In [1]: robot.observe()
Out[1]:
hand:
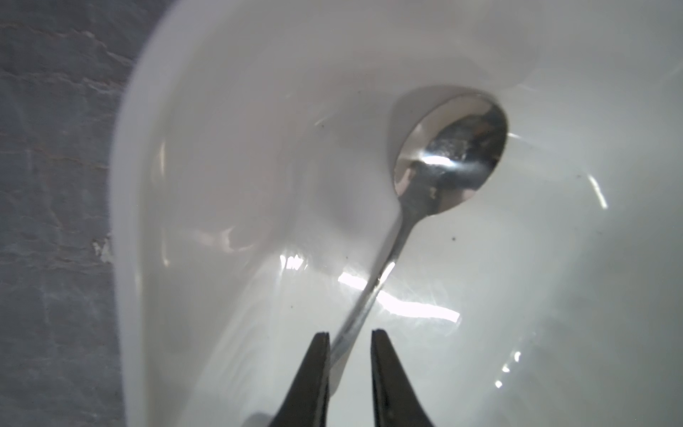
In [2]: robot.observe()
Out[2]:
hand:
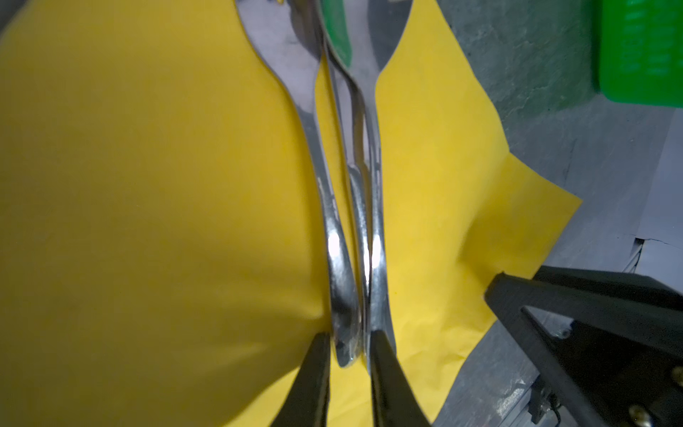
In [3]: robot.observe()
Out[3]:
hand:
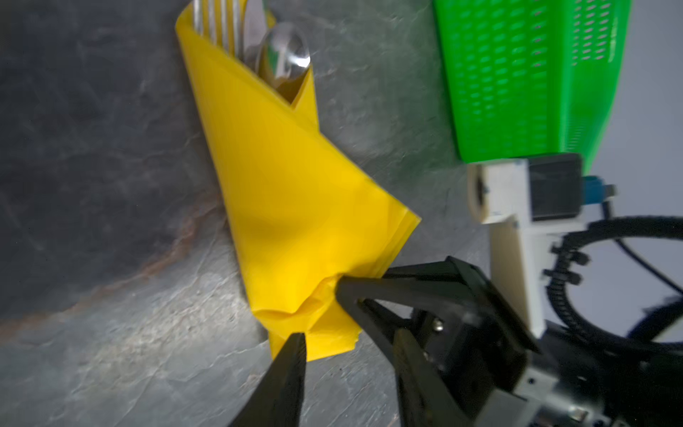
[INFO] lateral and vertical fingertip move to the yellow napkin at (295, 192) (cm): left 2.5 and up 3.8
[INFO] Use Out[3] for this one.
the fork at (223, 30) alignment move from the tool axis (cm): left 5.7 and up 10.8
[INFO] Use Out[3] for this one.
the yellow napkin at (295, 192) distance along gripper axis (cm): 5.7
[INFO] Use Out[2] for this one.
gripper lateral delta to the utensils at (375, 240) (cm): right 1.3
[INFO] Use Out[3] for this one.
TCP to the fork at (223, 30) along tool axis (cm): 7.8
